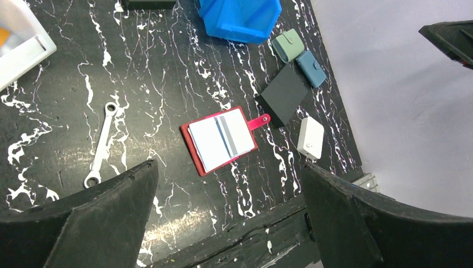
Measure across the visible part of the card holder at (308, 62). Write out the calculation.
Actual size ≈ 10.7 cm
Edge pixels: (301, 54), (321, 83)
Apparent size = √((321 - 301)² + (83 - 54)²) = 35 px
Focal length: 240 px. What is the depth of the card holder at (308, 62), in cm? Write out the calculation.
Distance from the camera = focal length × actual size / apparent size = 240 × 10.7 / 35 = 73.4 cm
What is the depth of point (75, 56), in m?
0.379
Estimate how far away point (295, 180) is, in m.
0.604
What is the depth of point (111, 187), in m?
0.097
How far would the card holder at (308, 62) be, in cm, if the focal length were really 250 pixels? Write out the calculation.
Distance from the camera = focal length × actual size / apparent size = 250 × 10.7 / 35 = 76.4 cm
